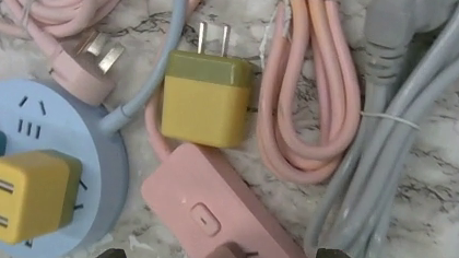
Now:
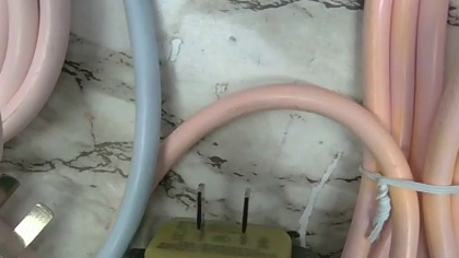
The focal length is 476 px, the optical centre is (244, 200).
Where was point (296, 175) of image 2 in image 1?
[255, 19]
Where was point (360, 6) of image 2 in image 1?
out of view
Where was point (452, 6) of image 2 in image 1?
out of view
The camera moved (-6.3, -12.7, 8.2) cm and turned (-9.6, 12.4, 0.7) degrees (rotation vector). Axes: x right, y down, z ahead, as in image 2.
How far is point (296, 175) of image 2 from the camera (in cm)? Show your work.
Same point in image 1: (255, 19)
Lens distortion: small
Corrected for the turn = (255, 19) rotated by (9.6, -12.4, -0.7) degrees = (144, -84)
Disparity in y = -84 - 175 = -259 px
Pixels from centre = -84 - 200 = -284 px
Depth = (focal length × move down - pixels from centre × move ahead) / disparity = (476 × (-12.7) - (-284) × 8.2) / (-259) = (-6045.2 - (-2328.8)) / (-259) = -3716.4 / (-259) = 14.3 cm
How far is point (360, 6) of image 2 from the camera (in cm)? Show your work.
Same point in image 1: out of view, so can't triangulate
Depth by eye ≈ 12.5 cm
